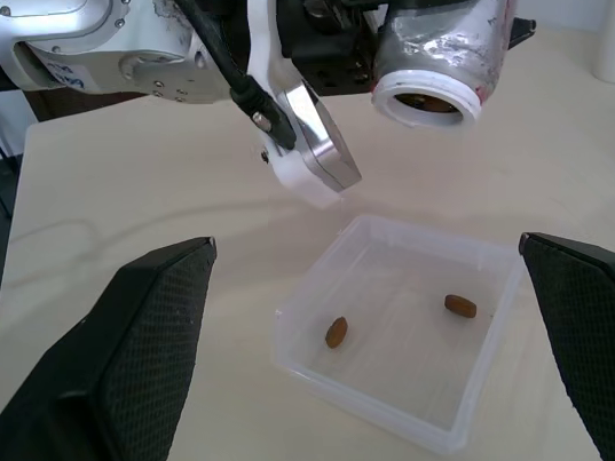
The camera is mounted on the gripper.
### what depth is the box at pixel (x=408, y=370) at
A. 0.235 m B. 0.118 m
A

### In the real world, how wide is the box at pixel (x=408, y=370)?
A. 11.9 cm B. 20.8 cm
A

